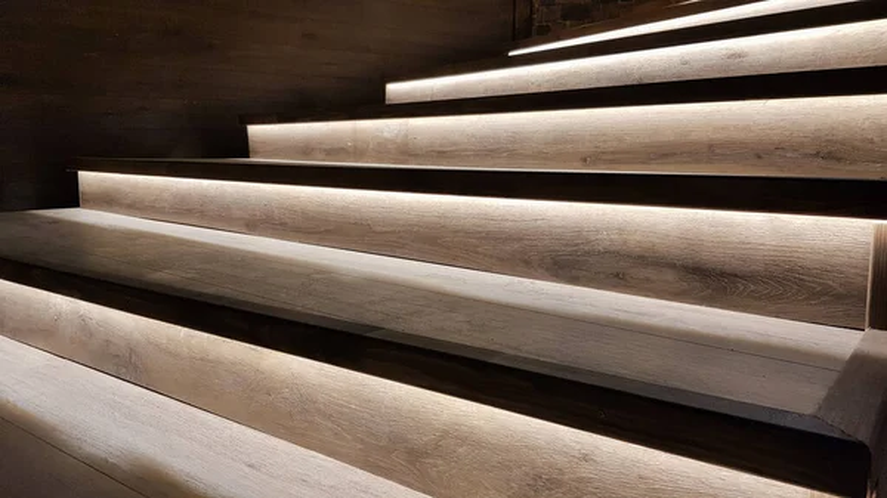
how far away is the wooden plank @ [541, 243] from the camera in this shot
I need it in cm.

I'd say 198.3 cm.

